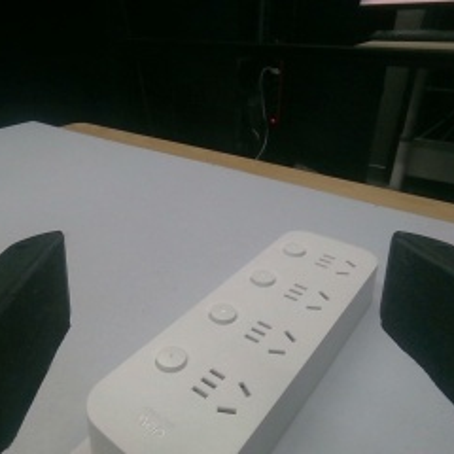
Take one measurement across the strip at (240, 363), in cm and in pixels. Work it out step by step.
True size ≈ 7.3 cm
Endpoints: (195, 307), (289, 423)
Apparent size = √((289 − 195)² + (423 − 307)²) = 149 px
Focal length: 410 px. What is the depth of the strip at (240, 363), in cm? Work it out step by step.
Depth = focal length × true size / apparent size = 410 × 7.3 / 149 = 20.1 cm
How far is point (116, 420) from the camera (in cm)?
16.6
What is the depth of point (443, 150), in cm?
154.8
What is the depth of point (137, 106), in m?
1.358
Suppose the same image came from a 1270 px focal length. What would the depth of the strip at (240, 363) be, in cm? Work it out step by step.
Depth = focal length × true size / apparent size = 1270 × 7.3 / 149 = 62.2 cm
